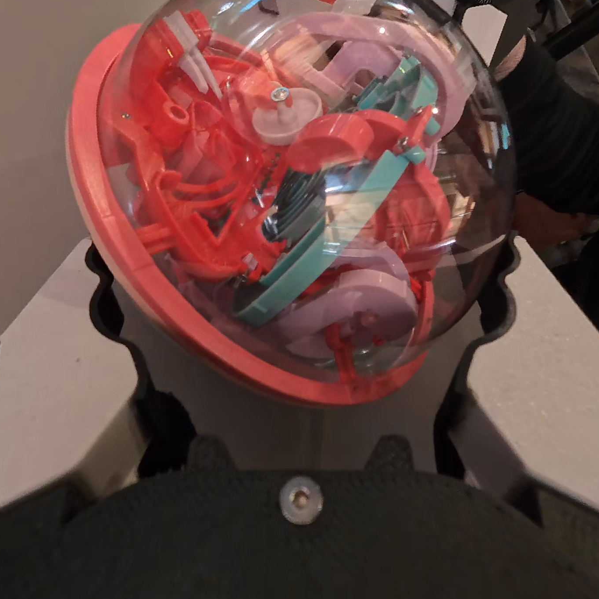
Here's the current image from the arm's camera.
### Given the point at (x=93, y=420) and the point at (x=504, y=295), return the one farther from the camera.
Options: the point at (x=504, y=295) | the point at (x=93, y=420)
the point at (x=504, y=295)

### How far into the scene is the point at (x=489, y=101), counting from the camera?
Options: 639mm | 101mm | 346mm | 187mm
101mm

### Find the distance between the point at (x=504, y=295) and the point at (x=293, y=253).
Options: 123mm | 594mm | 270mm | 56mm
56mm

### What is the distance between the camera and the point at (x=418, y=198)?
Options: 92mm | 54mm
92mm

